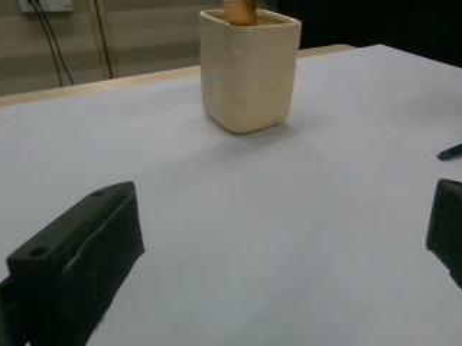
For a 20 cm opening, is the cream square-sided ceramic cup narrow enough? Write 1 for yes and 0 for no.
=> 1
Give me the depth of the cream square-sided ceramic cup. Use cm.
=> 28.0
